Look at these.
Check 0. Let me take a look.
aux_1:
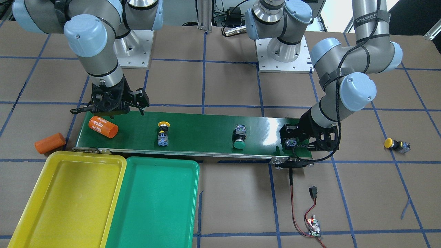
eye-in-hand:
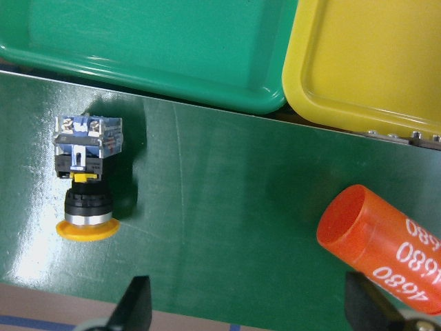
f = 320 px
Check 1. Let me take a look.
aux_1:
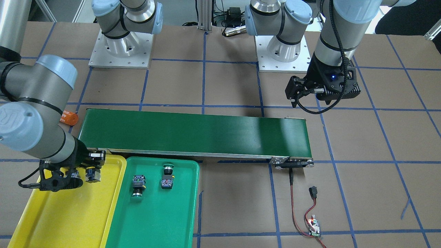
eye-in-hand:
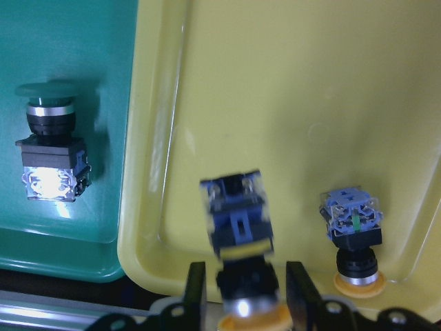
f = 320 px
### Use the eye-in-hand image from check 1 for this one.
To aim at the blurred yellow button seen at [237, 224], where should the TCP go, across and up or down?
left 4 millimeters; up 28 millimeters

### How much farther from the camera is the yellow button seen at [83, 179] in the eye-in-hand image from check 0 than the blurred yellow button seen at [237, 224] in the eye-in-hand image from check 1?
33 millimeters

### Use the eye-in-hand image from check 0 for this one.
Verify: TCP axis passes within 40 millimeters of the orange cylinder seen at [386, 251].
no

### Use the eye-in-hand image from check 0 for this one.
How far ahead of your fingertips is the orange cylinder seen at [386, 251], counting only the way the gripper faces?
23 millimeters

